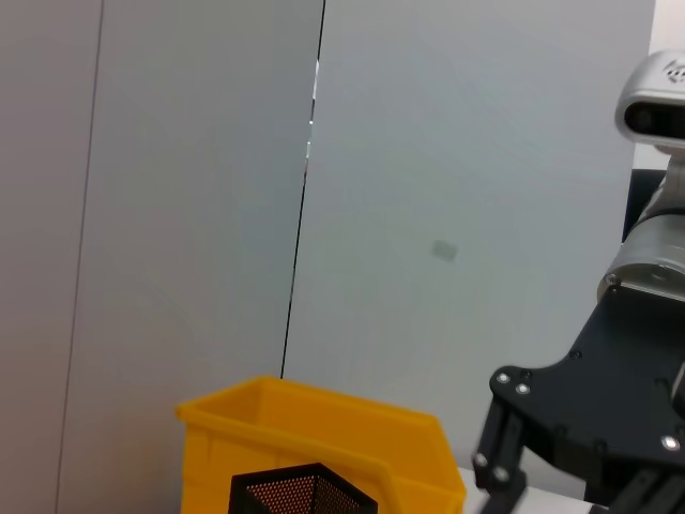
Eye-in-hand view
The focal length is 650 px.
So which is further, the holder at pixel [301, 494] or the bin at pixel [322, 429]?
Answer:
bin
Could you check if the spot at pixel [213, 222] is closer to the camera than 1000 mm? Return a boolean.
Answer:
True
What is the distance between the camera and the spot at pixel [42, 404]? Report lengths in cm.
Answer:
49
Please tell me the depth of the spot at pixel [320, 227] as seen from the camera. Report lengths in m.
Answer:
0.86
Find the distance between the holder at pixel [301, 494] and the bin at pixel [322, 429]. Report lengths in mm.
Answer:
150
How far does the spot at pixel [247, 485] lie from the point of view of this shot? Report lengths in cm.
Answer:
44
